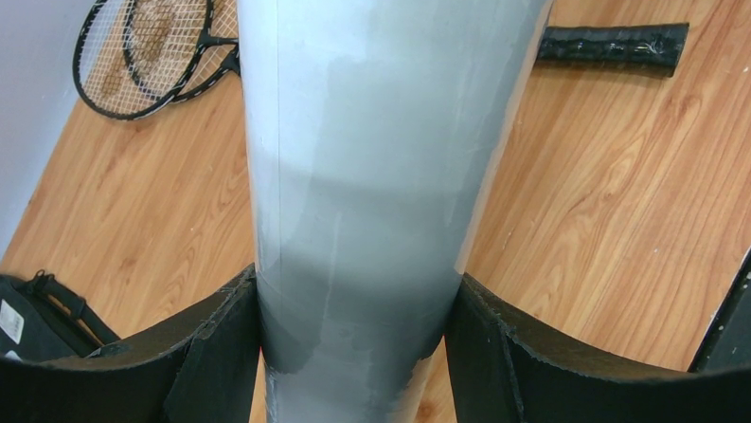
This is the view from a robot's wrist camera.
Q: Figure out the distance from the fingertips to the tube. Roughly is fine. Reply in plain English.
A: Around 9 cm to the tube.
